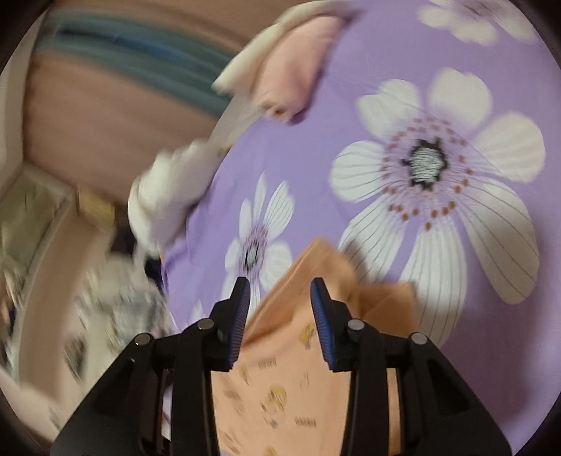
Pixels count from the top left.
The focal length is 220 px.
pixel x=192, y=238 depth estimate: 58.2 centimetres
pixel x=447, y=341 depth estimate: 9.2 centimetres
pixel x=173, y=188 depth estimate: 44.5 centimetres
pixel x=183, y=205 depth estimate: 54.9 centimetres
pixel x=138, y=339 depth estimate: 6.5 centimetres
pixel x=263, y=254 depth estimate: 32.5 centimetres
